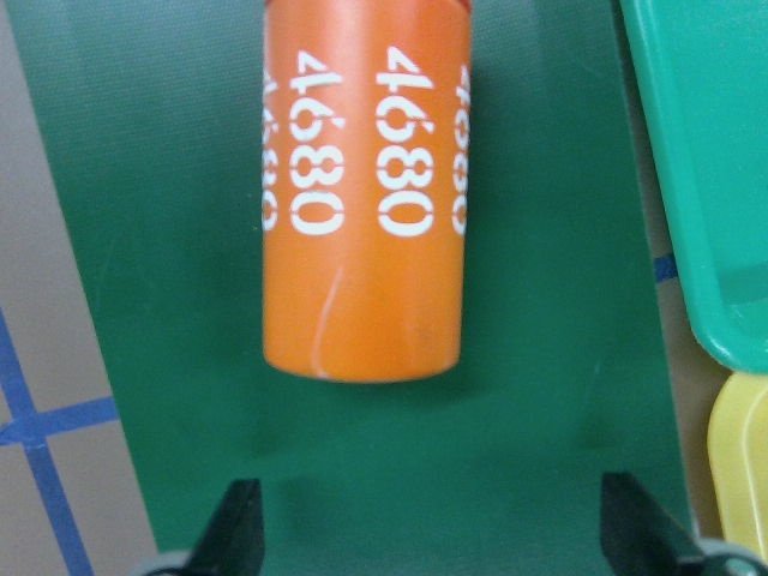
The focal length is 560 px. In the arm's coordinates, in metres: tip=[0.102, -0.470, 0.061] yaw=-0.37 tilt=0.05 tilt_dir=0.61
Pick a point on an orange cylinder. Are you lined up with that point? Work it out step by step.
Orange cylinder: pixel (366, 132)
Going straight down, the gripper lands at: (427, 488)
Gap right in the image ≈ -0.015 m
Gap up in the image ≈ 0.091 m
Image right, in the arm's axes = (cos(yaw), sin(yaw)) = (cos(-0.37), sin(-0.37)) = (0.932, -0.362)
Image up, in the arm's axes = (-sin(yaw), cos(yaw)) = (0.362, 0.932)
Move = gap right × image right + gap up × image up = -0.015 × (0.932, -0.362) + 0.091 × (0.362, 0.932) = (0.019, 0.090) m
Goal = tip + move = (0.102, -0.470) + (0.019, 0.090) = (0.121, -0.380) m
Length of the move = √(0.019² + 0.090²) = 0.092 m
Lined up (within 0.02 m)? 0.092 ≥ 0.02, so no
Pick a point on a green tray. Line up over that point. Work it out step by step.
Green tray: pixel (700, 51)
Going straight down, the gripper lands at: (427, 488)
Gap right in the image ≈ 0.108 m
Gap up in the image ≈ 0.139 m
Image right, in the arm's axes = (cos(yaw), sin(yaw)) = (cos(-0.37), sin(-0.37)) = (0.932, -0.362)
Image up, in the arm's axes = (-sin(yaw), cos(yaw)) = (0.362, 0.932)
Move = gap right × image right + gap up × image up = 0.108 × (0.932, -0.362) + 0.139 × (0.362, 0.932) = (0.151, 0.090) m
Goal = tip + move = (0.102, -0.470) + (0.151, 0.090) = (0.253, -0.380) m
Length of the move = √(0.151² + 0.090²) = 0.176 m
Lined up before the move (within 0.02 m)? 0.176 ≥ 0.02, so no
